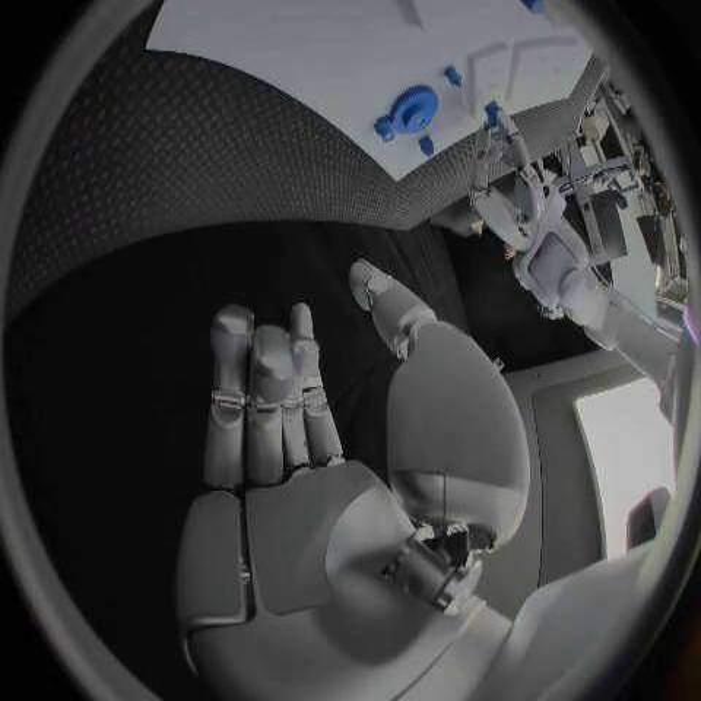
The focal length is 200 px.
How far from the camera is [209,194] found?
0.159 m

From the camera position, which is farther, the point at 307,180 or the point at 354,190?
the point at 354,190

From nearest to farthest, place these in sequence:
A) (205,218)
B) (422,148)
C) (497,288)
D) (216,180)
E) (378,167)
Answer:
(216,180)
(205,218)
(422,148)
(378,167)
(497,288)

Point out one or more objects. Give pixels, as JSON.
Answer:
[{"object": "gear", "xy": [403, 113]}, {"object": "board", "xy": [292, 37]}]

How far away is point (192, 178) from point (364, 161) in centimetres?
23.0

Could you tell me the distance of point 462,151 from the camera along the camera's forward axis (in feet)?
0.894

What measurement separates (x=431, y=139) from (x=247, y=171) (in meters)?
0.274

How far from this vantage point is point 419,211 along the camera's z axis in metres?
0.558

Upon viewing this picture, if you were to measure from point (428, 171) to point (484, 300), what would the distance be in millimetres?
3006

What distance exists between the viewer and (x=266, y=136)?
138mm

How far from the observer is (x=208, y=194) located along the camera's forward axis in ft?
0.518

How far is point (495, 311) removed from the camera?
2.500 meters

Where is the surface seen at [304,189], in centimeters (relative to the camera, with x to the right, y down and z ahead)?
(-5.9, -18.6, 24.7)

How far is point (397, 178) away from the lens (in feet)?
1.056

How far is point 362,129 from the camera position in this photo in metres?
0.175

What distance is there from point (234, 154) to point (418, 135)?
0.806 ft

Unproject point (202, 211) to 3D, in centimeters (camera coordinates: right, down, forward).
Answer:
(-16.5, -12.9, 17.1)

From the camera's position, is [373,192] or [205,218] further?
[373,192]
